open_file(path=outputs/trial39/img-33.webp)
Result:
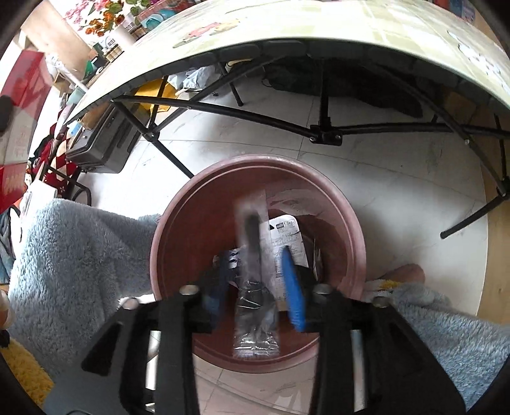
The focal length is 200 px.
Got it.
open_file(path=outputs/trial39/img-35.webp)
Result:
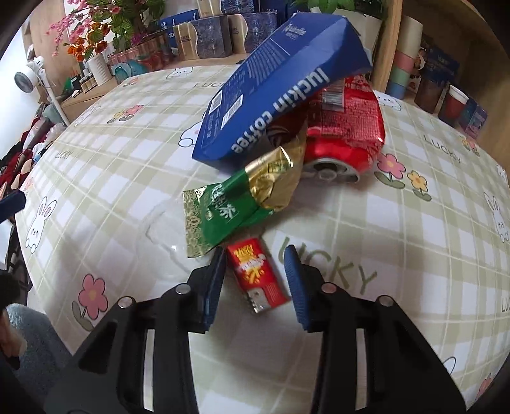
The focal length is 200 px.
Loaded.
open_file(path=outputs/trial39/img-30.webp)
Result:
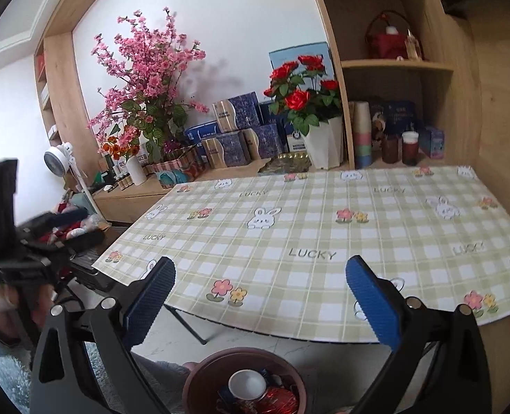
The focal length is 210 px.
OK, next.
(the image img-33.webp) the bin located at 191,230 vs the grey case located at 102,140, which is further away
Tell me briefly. The grey case sits farther back.
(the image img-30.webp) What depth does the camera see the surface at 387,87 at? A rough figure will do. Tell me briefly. Roughly 718 millimetres.
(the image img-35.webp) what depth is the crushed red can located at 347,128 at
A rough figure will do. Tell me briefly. Somewhere near 132 millimetres.
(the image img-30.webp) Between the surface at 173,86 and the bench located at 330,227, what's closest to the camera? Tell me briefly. The bench located at 330,227 is in front.
